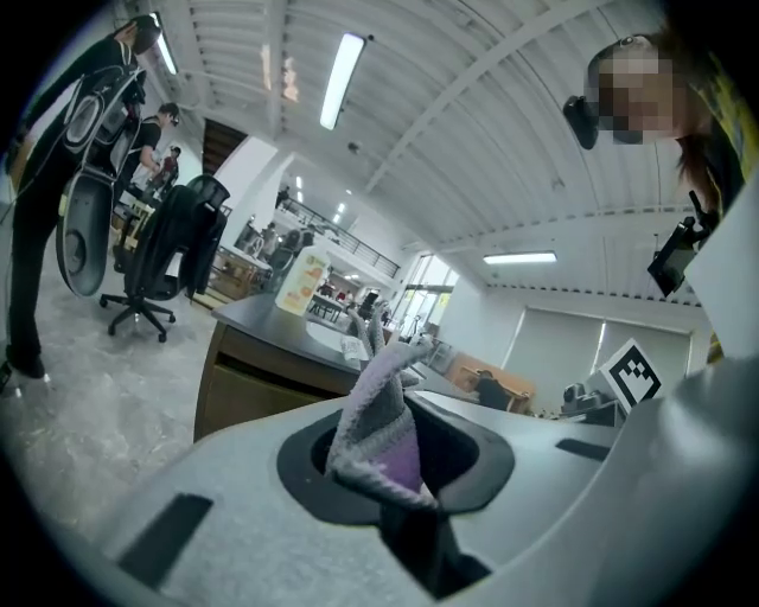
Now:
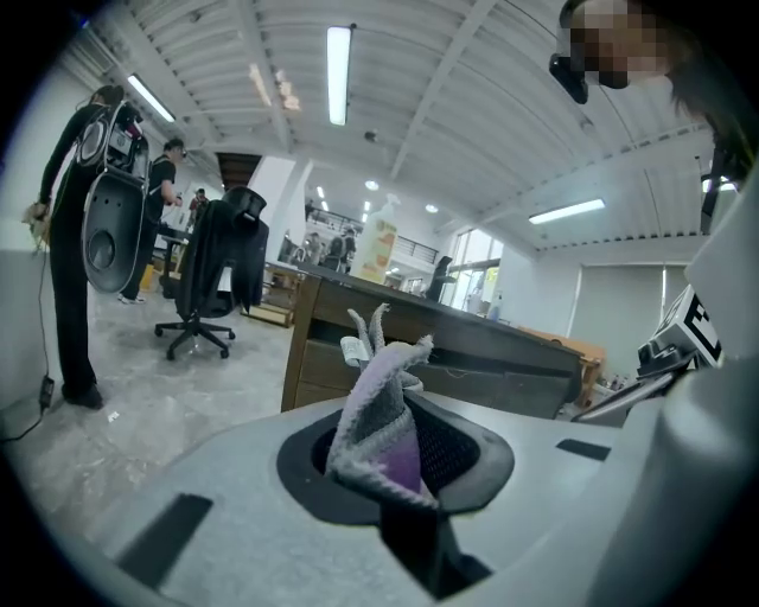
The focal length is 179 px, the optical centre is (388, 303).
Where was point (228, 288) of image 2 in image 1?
[175, 274]
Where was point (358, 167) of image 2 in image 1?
[336, 172]
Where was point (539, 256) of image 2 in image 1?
[488, 292]
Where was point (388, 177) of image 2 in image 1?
[363, 188]
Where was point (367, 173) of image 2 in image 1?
[342, 180]
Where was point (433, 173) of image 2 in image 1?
[406, 196]
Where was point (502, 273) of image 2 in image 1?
[452, 300]
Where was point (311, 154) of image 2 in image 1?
[294, 147]
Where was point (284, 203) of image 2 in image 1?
[255, 188]
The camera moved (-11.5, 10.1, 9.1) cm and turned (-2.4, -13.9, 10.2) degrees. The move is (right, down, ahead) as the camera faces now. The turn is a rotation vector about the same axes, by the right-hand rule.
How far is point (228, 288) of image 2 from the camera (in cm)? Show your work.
Match in image 1: (175, 274)
Lens distortion: too large to triangulate
Depth: about 97.6 cm
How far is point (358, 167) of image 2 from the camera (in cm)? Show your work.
Match in image 1: (336, 172)
Lens distortion: too large to triangulate
Depth: about 264.0 cm
